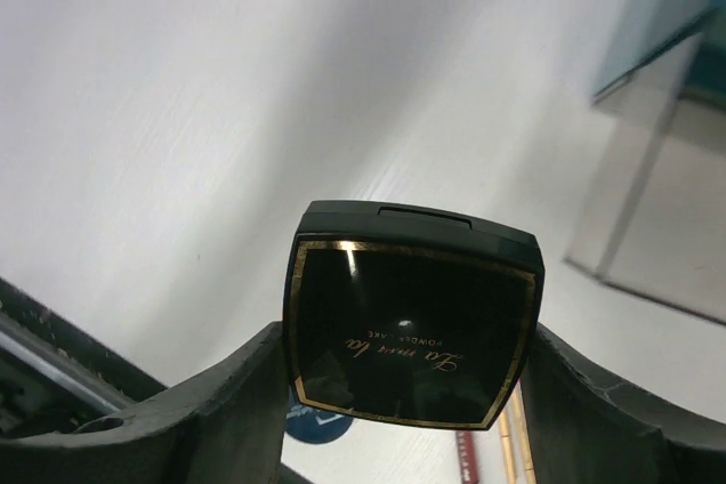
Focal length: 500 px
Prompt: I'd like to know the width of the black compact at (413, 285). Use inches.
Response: 2.6 in.

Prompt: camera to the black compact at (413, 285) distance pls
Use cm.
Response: 12.3 cm.

